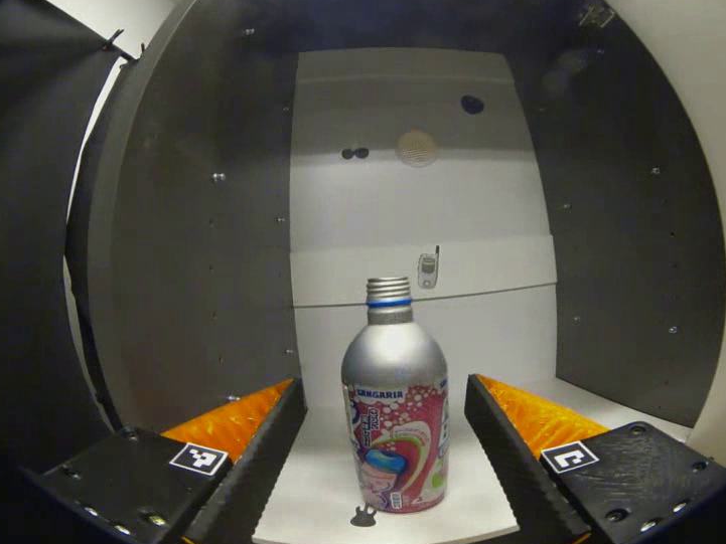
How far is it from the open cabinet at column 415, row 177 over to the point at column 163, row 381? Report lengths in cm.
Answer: I get 34.0cm.
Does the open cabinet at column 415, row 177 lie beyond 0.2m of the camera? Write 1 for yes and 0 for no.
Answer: 1
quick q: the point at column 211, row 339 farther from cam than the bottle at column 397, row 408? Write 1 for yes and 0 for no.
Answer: 1
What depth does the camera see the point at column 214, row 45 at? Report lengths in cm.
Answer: It's roughly 14.2cm from the lens.
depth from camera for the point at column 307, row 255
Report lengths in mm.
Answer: That's 354mm.
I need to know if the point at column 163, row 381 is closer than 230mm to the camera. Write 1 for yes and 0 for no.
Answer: 1
